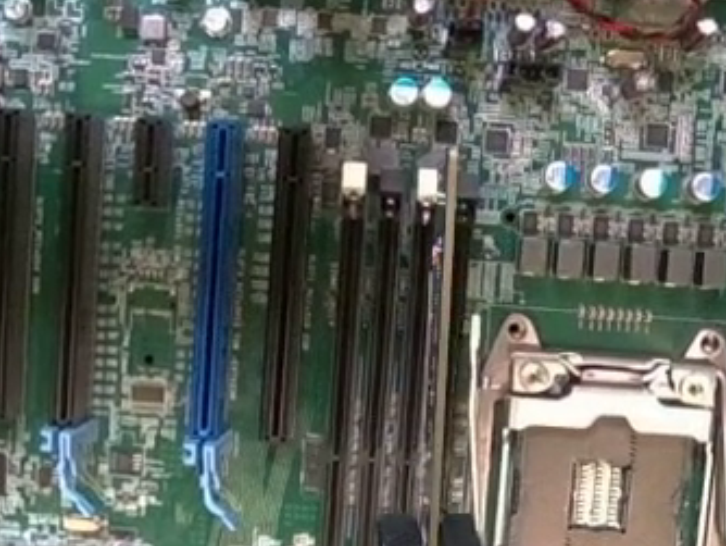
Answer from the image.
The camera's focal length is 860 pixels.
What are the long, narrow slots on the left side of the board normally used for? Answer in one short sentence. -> They are used to plug expansion cards, such as graphics cards, into the computer.
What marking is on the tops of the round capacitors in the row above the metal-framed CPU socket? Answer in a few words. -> a blue patch on silver
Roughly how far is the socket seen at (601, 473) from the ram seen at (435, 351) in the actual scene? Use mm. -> 60
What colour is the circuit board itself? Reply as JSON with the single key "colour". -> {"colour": "green"}
